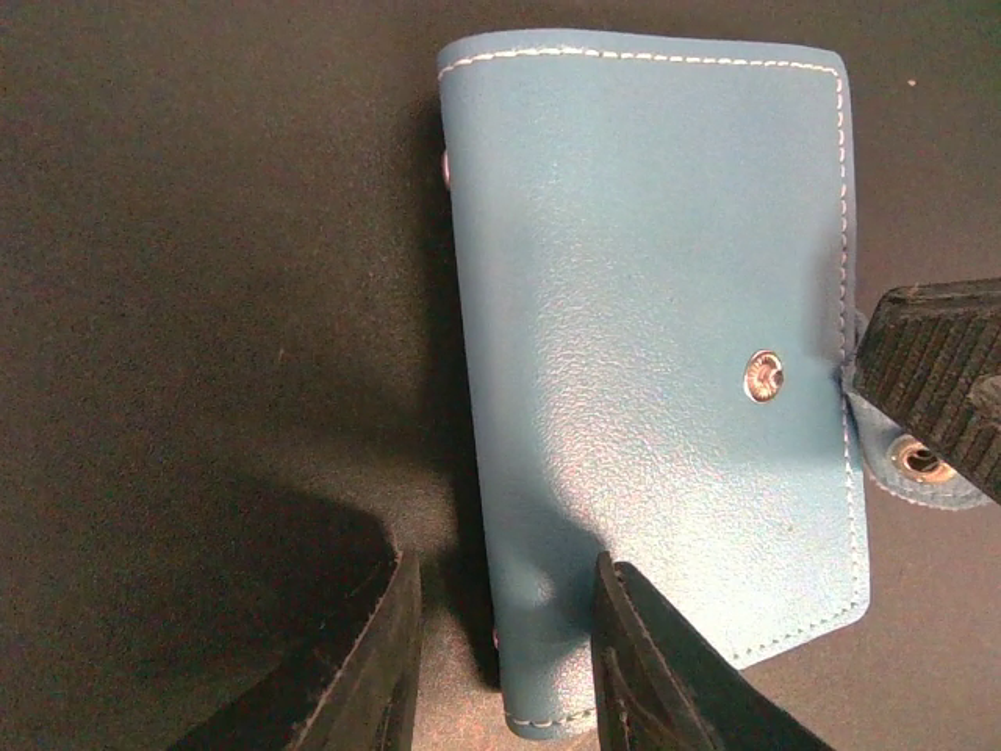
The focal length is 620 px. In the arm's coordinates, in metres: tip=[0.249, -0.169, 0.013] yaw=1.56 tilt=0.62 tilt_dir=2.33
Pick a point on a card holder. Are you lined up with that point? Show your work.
Card holder: pixel (657, 313)
Spot straight below the gripper: (505, 592)
Gap right in the image ≈ 0.021 m
Gap up in the image ≈ 0.043 m
Image right, in the arm's axes = (cos(yaw), sin(yaw)) = (cos(1.56), sin(1.56)) = (0.011, 1.000)
Image up, in the arm's axes = (-sin(yaw), cos(yaw)) = (-1.000, 0.011)
Move = gap right × image right + gap up × image up = 0.021 × (0.011, 1.000) + 0.043 × (-1.000, 0.011) = (-0.043, 0.021) m
Goal = tip + move = (0.249, -0.169) + (-0.043, 0.021) = (0.206, -0.148) m
Length of the move = √((-0.043)² + 0.021²) = 0.048 m
Lined up (within 0.02 m)? 0.048 ≥ 0.02, so no
